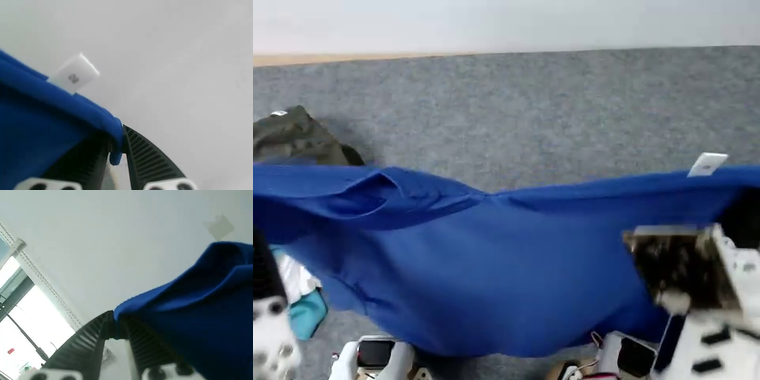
[request] distance camera the surface at <53, 288>
[inches]
[reply] 26 in.
[request] Now determine: the surface at <141, 288> or the surface at <63, 362>, which is farther from the camera?
[reply] The surface at <141, 288>.
[request] Quick check: how far is the surface at <106, 291> from the white ceiling @ <99, 237>? [inches]
[reply] 7 in.
[request] distance from camera to the white ceiling @ <99, 237>? [inches]
[reply] 24 in.
[request] The surface at <5, 212>: more than 50 in from the lens or not?
[reply] No.
[request] Give the 3D distance separating the surface at <83, 349> and the surface at <51, 290>. [inches]
[reply] 24 in.
